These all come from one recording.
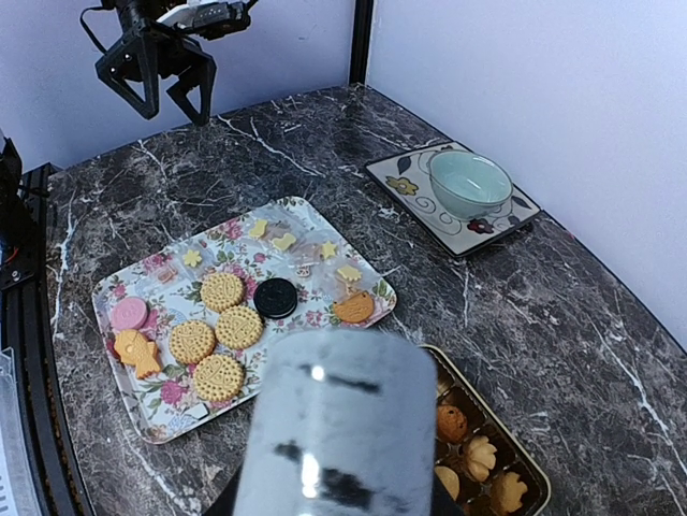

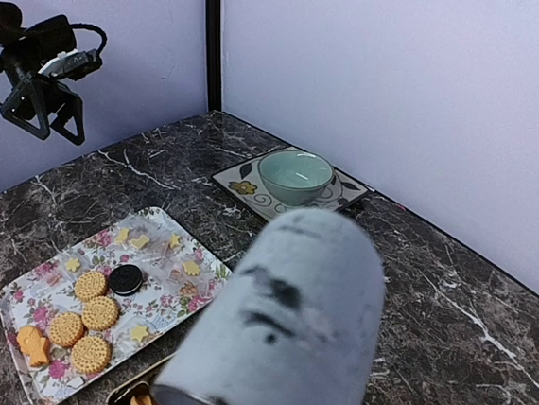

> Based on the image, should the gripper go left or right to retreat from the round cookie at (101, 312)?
Right
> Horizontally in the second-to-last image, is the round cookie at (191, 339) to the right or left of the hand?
Left
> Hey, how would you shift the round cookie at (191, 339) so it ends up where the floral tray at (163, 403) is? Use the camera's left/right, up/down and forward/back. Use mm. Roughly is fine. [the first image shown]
Left: 20 mm, down: 57 mm, back: 36 mm
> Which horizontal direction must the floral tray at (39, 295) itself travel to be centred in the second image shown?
Right
